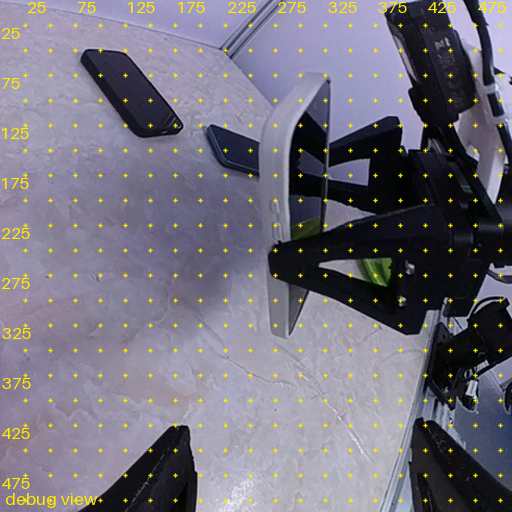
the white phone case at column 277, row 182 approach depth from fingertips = 0.079 m
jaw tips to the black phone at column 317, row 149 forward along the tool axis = 0.146 m
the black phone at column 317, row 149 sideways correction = right by 0.010 m
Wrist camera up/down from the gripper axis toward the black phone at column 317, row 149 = up
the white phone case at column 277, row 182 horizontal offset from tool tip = left by 0.009 m
